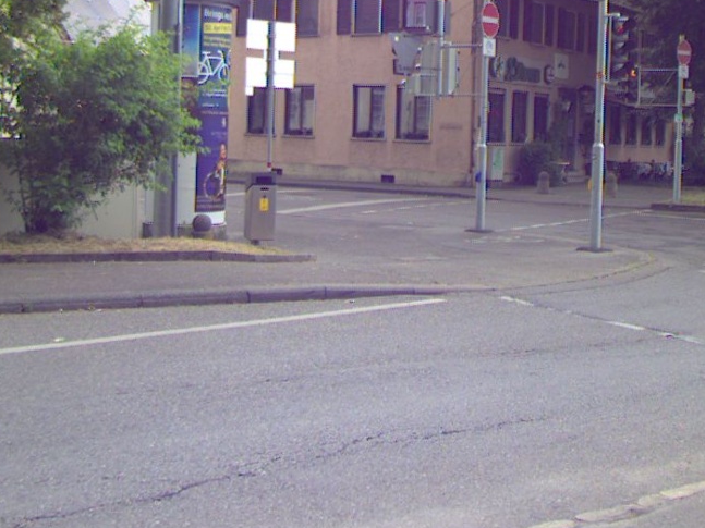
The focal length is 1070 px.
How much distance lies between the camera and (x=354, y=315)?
9069 millimetres

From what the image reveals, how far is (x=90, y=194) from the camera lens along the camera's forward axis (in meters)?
11.8

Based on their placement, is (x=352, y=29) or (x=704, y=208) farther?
(x=352, y=29)

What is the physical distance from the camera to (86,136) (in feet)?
37.9

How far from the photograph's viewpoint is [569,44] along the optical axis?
37.7 m

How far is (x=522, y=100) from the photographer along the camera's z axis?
3496cm

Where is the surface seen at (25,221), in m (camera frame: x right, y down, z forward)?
(-3.57, -0.45, 11.77)

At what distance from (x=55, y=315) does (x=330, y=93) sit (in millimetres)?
26655

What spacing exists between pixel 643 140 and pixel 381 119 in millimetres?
16034

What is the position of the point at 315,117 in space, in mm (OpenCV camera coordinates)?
(-1210, -4618, 34817)

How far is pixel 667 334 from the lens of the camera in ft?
28.2

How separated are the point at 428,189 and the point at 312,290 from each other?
58.8ft

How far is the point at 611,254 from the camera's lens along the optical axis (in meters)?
14.1

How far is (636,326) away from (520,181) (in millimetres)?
22607

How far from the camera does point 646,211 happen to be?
23003 millimetres

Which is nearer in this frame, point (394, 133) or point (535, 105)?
point (394, 133)

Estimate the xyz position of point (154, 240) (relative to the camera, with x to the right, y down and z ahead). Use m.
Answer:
(-2.14, -0.25, 11.65)

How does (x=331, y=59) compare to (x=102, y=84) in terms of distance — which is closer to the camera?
(x=102, y=84)

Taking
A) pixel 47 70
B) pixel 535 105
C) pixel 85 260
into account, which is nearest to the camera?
pixel 85 260

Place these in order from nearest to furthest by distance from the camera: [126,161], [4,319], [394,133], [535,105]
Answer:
[4,319] < [126,161] < [394,133] < [535,105]

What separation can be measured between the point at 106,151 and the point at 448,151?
21118 millimetres

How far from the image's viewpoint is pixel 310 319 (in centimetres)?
873

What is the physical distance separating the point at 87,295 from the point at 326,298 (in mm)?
2057
